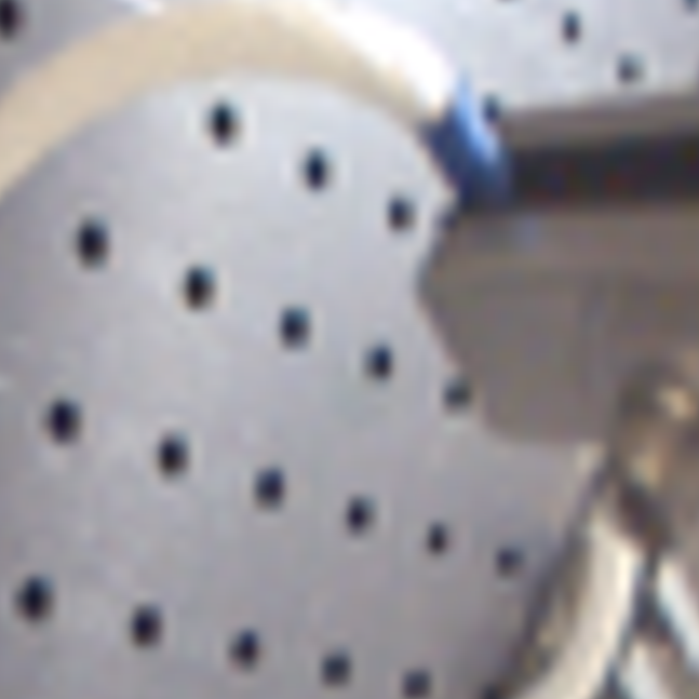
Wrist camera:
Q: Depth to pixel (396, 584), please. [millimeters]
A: Seen from the camera, pixel (396, 584) lies at a depth of 305 millimeters.
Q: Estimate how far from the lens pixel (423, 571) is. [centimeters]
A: The camera is separated from pixel (423, 571) by 31.0 centimeters.
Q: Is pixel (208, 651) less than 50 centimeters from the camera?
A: yes
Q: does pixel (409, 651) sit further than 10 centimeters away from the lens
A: yes
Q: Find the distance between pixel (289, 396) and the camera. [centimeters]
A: The depth of pixel (289, 396) is 28.3 centimeters.
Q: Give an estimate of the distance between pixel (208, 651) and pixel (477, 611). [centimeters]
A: Pixel (208, 651) and pixel (477, 611) are 7.7 centimeters apart.
